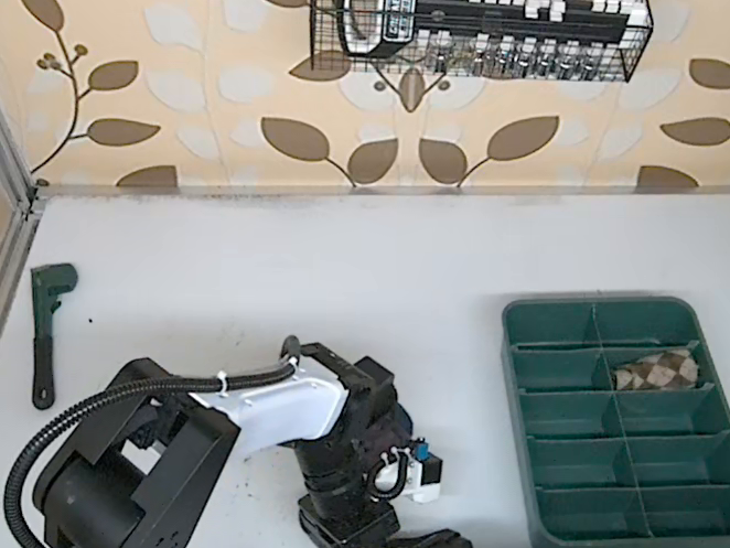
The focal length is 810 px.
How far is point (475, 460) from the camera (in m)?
0.965
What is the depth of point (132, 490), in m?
0.526
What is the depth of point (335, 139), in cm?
118.7
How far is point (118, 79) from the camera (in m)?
1.110
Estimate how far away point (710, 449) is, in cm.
90.2
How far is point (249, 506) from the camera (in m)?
0.926
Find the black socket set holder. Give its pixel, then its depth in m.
(498, 27), 0.844 m
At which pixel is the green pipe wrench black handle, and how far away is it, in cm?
(50, 281), 110.5 cm
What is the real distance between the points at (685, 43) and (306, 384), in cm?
72.7
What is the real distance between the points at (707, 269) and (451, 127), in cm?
41.2
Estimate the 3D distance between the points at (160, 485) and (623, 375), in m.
0.619
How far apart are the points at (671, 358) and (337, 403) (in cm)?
47.0
